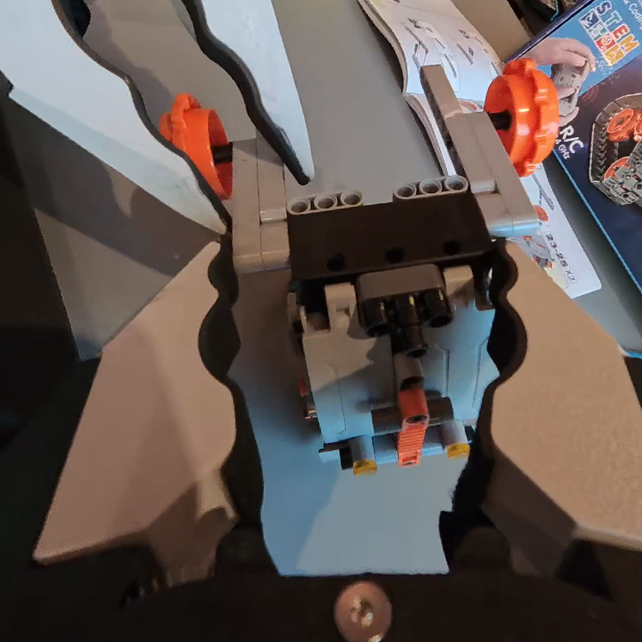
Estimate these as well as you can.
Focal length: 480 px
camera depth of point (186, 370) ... 3.6 inches
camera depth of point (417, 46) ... 13.6 inches
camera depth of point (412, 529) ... 9.1 inches
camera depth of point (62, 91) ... 4.8 inches
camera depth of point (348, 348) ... 5.3 inches
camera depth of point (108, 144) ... 5.1 inches
